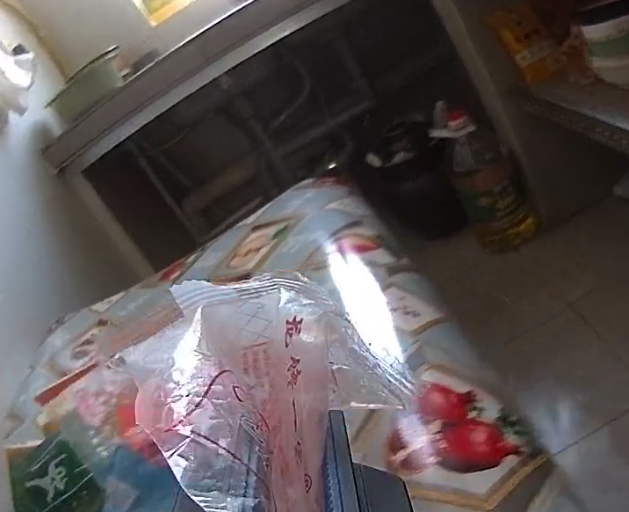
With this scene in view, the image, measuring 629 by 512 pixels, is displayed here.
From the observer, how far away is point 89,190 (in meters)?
1.307

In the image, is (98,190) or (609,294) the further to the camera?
(98,190)

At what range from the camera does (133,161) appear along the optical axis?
5.336ft

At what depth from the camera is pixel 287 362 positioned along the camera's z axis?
0.397ft

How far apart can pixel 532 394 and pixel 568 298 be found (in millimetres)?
239

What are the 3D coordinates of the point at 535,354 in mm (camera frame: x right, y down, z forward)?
(403, 173, 915)

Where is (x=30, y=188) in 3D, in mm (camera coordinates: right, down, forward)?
(-636, -162, 1094)

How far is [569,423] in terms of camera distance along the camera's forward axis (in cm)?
75.4

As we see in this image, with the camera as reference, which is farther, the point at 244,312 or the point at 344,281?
the point at 344,281

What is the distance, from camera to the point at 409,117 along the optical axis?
56.24 inches

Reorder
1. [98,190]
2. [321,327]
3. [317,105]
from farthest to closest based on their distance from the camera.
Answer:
1. [317,105]
2. [98,190]
3. [321,327]

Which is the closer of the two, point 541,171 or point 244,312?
point 244,312

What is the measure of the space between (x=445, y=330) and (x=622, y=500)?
465mm

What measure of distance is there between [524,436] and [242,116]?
55.43 inches

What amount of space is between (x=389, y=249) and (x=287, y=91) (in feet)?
3.566

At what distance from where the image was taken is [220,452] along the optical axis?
10.6 cm

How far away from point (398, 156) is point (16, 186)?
89.9cm

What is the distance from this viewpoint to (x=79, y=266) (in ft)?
3.754

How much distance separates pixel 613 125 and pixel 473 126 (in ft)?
1.459

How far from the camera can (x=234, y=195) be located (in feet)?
5.807

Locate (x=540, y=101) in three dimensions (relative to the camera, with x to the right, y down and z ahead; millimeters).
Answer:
(421, -293, 922)

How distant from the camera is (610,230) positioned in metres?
1.055

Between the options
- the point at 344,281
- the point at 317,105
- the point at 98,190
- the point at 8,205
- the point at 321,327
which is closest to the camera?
the point at 321,327
